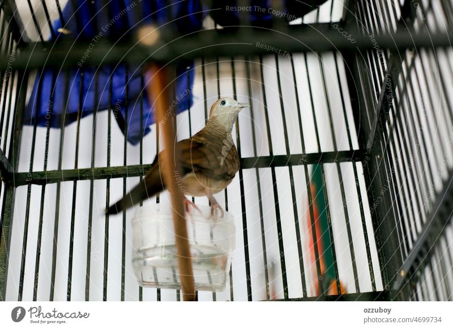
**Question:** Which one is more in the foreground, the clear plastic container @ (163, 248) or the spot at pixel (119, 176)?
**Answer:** the clear plastic container @ (163, 248)

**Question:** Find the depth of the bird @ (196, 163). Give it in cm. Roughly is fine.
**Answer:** approx. 68 cm

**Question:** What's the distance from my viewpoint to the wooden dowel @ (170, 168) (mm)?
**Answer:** approx. 662 mm

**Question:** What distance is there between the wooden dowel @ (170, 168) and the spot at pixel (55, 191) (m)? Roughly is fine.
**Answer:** approx. 0.13 m

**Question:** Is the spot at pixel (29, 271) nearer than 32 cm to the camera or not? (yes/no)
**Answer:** no

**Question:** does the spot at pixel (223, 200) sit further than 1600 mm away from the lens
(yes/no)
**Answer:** no

